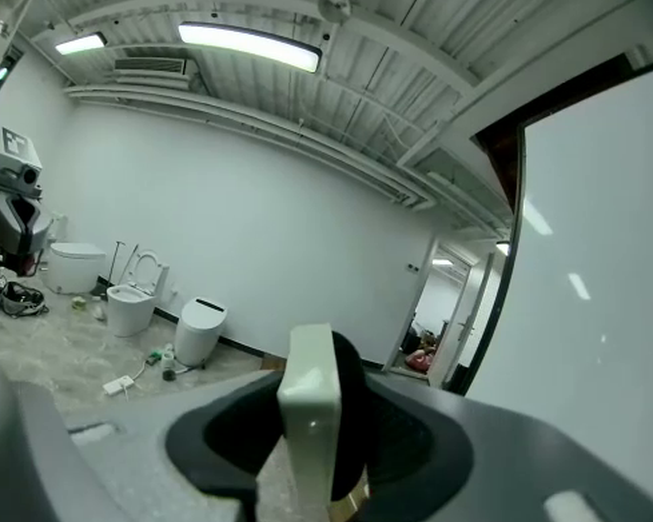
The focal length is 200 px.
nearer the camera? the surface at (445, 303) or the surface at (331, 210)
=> surface at (331, 210)
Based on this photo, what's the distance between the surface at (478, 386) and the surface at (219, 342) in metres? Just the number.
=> 2.6
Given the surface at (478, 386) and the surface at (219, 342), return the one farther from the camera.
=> surface at (219, 342)
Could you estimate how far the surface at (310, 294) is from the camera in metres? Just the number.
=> 2.4
